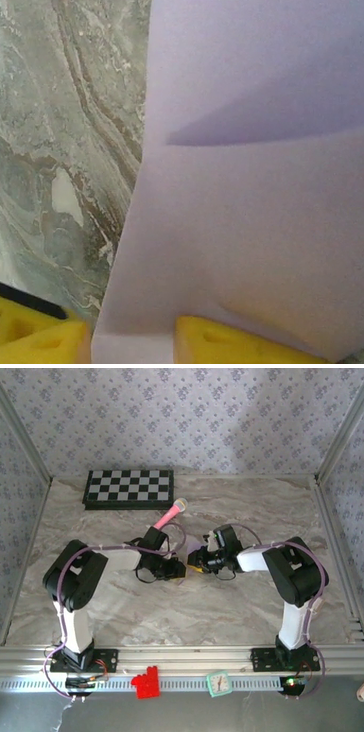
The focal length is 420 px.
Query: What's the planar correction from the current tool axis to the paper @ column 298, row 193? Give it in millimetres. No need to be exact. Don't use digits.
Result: twenty-six millimetres right; forty-two millimetres up
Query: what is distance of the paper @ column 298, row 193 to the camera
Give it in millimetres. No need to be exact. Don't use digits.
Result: sixty-six millimetres
